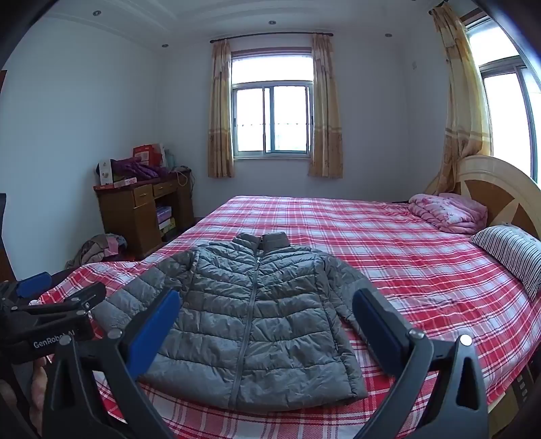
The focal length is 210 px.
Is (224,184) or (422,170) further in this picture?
(224,184)

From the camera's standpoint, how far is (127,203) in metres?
1.530

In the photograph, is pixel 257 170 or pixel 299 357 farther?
pixel 257 170

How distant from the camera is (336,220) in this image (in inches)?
42.77

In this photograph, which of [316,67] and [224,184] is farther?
[224,184]

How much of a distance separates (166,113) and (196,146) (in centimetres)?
72.0

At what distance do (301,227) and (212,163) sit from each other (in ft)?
5.686

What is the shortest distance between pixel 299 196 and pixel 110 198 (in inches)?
80.46

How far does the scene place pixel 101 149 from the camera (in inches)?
59.43

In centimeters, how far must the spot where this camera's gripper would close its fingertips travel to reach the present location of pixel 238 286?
39.5

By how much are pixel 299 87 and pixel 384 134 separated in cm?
114.5

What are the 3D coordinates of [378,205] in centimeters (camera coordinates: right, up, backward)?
(89.2, 19.5, -140.7)

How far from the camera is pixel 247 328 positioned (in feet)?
1.262

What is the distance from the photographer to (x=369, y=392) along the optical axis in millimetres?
228

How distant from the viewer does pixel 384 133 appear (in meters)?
1.897

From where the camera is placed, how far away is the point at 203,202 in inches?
103.09

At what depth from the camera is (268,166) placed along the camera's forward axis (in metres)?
2.335

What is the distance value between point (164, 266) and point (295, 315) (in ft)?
1.385

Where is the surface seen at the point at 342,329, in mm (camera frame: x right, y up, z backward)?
(149, -185, -335)

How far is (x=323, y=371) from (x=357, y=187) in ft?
7.534

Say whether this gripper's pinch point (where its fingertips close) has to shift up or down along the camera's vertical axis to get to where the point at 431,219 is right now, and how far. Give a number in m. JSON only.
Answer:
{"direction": "up", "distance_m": 0.106}

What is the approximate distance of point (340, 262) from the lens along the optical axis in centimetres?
59.7

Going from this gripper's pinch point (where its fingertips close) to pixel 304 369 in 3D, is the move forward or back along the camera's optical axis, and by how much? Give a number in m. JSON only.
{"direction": "forward", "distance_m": 0.145}

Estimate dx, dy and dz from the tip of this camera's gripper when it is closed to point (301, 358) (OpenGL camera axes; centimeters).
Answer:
(6.3, -17.7, -16.6)

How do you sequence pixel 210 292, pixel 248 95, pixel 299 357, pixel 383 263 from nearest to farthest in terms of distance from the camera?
1. pixel 299 357
2. pixel 210 292
3. pixel 383 263
4. pixel 248 95

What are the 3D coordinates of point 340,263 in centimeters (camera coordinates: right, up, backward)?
(23.7, -10.0, -59.3)

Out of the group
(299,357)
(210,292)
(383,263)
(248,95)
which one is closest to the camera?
(299,357)
